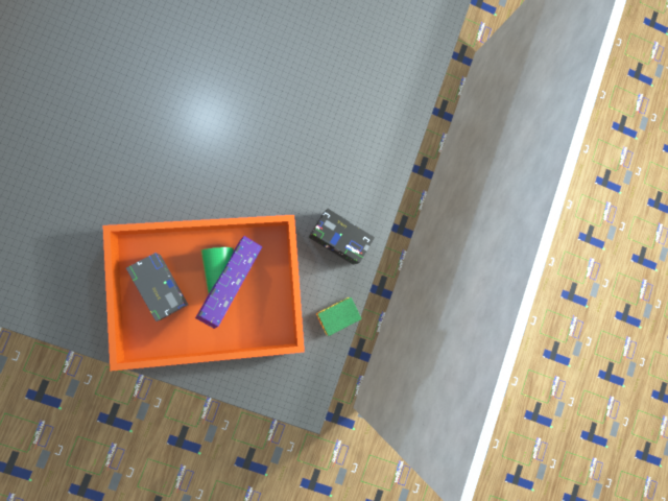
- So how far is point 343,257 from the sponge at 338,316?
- Approximately 0.14 m.
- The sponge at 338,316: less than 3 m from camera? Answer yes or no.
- Yes.
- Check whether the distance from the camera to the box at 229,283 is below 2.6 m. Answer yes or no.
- Yes.
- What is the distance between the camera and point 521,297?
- Approximately 1.11 m.
